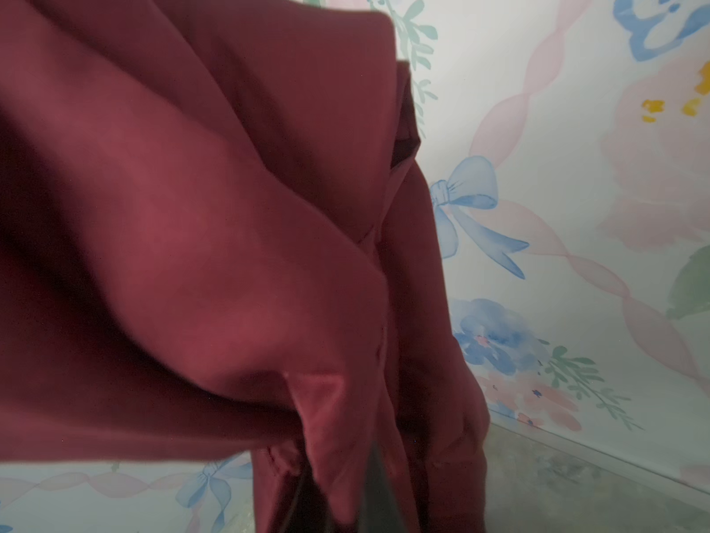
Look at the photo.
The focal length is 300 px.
**How far is point column 65, row 507 from where the picture was taken? (in inches)**
approximately 18.0 inches

**Depth-wise, point column 561, row 108 or point column 609, row 45: which comes first?**
point column 609, row 45

**Range to point column 668, row 451? (in inches)**
approximately 14.3 inches

**Which is nearer to the camera, would you say: point column 680, row 166 or point column 169, row 506?**
point column 680, row 166

**What's the camera depth reading for point column 656, row 63? (in inches)**
approximately 8.7 inches

